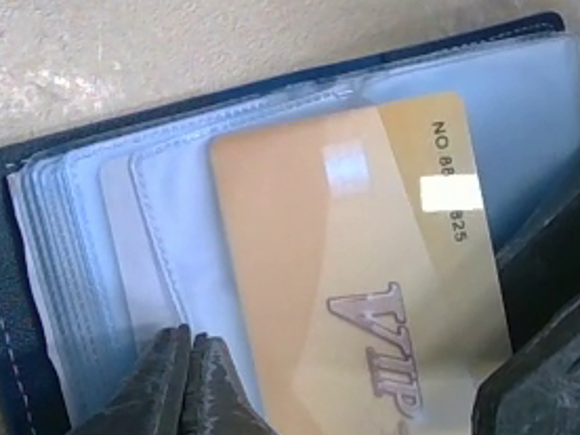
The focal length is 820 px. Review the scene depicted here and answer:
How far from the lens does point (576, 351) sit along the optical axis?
0.463ft

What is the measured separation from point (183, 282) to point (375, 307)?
39 mm

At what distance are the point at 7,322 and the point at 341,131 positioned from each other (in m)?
0.07

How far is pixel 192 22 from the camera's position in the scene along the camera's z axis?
0.537ft

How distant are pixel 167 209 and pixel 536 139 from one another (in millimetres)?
90

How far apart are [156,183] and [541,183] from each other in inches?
3.60

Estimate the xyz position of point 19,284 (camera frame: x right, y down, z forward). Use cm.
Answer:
(-4.6, 1.2, 13.8)

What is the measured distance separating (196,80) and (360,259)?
0.05m

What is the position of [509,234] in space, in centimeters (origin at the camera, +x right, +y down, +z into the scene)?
(4.9, 0.4, 18.7)

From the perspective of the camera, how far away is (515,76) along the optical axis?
189 millimetres

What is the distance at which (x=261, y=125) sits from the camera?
0.538 ft

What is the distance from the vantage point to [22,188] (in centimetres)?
13.7

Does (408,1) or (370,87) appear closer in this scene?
(370,87)

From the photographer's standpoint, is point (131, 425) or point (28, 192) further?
point (28, 192)

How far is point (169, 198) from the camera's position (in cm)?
15.1

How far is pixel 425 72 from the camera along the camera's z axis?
0.597 feet

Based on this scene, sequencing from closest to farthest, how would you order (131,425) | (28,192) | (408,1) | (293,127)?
(131,425)
(28,192)
(293,127)
(408,1)

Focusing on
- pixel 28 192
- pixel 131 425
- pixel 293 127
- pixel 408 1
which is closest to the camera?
pixel 131 425

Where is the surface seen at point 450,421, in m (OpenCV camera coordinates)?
(0.033, 0.042, 0.171)

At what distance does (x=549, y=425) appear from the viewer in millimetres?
142

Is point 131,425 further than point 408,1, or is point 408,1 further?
point 408,1

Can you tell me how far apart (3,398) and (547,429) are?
0.09 m

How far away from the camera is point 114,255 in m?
0.15
